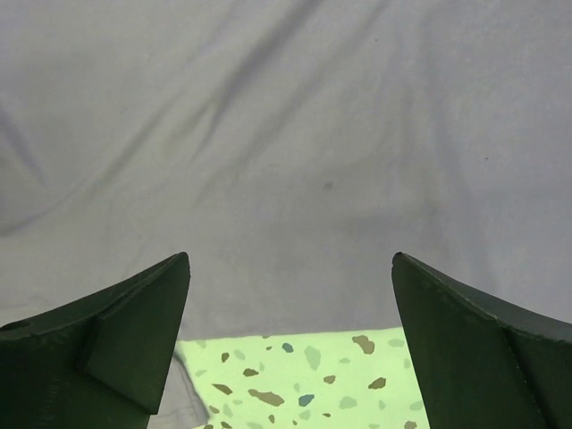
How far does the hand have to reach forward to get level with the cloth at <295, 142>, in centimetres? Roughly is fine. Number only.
12
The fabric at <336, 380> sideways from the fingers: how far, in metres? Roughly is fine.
right by 0.04
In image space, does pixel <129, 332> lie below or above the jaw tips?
below
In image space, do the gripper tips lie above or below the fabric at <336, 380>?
above
